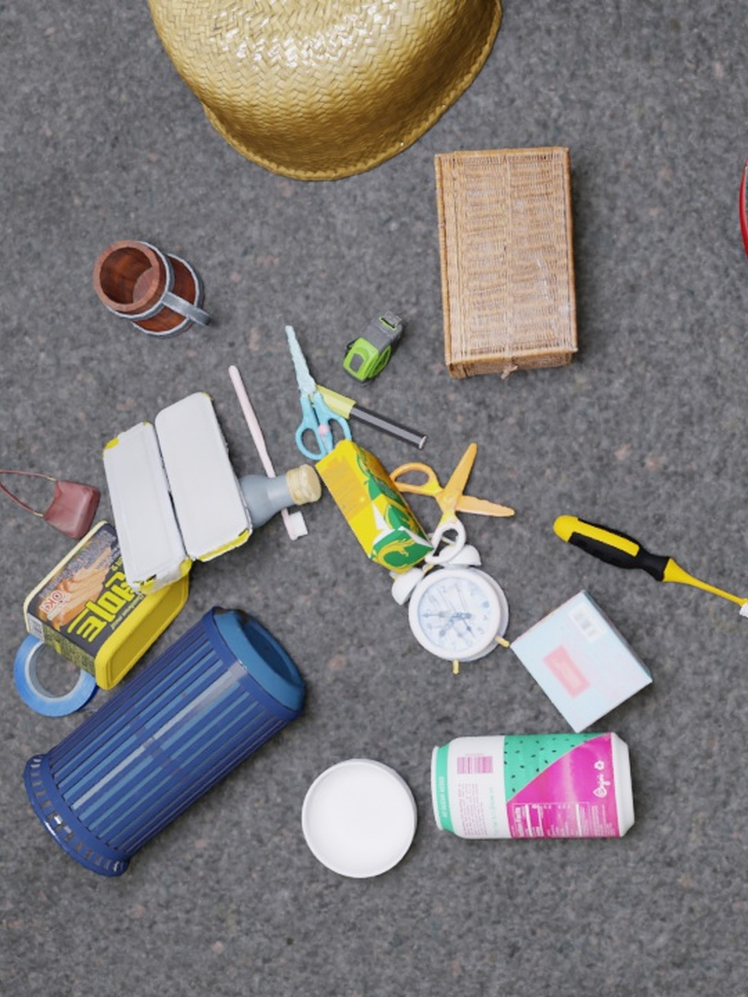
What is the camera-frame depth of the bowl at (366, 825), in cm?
117.4
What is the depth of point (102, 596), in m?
1.181
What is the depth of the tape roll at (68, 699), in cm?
128.5
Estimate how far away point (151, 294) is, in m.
1.173
